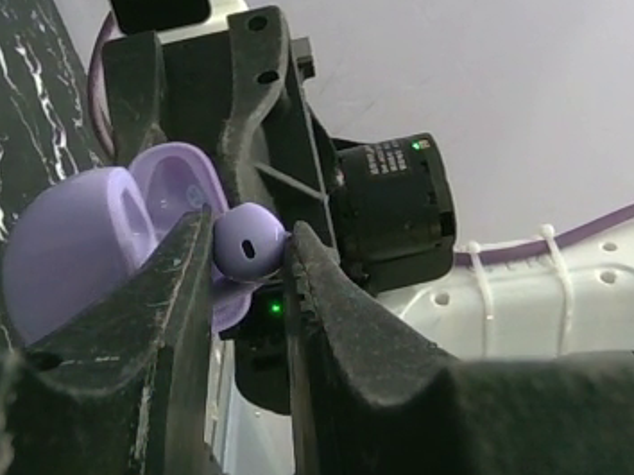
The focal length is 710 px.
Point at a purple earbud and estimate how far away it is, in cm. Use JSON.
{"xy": [246, 233], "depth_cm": 14.0}
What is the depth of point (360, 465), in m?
0.052
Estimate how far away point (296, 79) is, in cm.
25.7
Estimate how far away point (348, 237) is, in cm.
32.4
